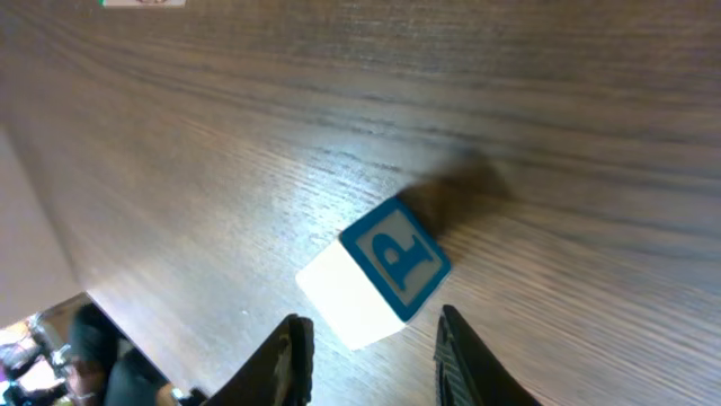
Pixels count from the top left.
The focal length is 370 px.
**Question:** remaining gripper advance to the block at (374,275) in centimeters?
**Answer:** 0.7 centimeters

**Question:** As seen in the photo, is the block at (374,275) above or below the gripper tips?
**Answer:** above

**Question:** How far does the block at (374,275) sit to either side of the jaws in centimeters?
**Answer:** 0.4 centimeters to the right

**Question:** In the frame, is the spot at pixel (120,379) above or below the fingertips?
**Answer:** below

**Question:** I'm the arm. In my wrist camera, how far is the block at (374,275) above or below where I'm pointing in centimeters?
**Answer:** 1.3 centimeters up

